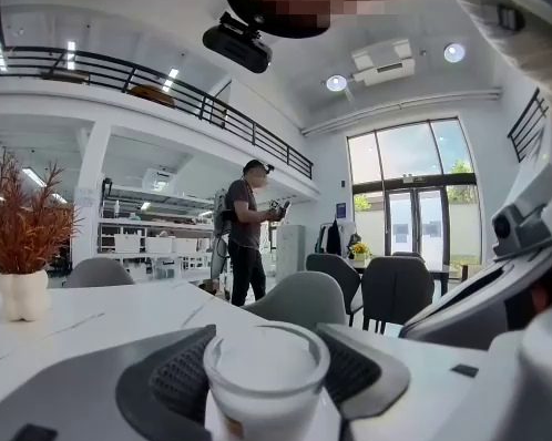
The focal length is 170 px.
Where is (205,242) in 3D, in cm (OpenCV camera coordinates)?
(-122.1, 35.9, 273.7)

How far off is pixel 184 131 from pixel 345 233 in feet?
13.194

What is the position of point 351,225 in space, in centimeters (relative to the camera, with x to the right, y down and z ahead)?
(194.2, 9.9, 411.3)

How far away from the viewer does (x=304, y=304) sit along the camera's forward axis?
54.3 cm

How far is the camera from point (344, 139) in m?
4.709

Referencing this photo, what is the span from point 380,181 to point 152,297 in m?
5.218

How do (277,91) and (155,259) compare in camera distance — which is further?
(277,91)

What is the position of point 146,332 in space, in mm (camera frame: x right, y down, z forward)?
(-190, 161, 172)

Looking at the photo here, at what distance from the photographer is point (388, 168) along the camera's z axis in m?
4.152

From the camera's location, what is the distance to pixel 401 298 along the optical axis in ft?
2.575

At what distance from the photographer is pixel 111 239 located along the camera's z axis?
155.9 cm

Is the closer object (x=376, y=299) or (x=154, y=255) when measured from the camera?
(x=376, y=299)

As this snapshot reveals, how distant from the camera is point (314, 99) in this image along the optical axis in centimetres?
477.5

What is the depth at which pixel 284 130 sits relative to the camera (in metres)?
4.513

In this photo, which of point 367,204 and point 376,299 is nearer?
point 376,299

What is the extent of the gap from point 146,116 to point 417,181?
5.773 meters

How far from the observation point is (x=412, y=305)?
738mm

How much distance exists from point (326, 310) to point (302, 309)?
99 mm

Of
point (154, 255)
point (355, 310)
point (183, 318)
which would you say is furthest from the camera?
point (154, 255)

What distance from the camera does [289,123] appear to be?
186.14 inches

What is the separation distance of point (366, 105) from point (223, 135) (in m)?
4.194

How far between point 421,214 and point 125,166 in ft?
23.084

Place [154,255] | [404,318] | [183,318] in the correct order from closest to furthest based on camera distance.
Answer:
[183,318] → [404,318] → [154,255]
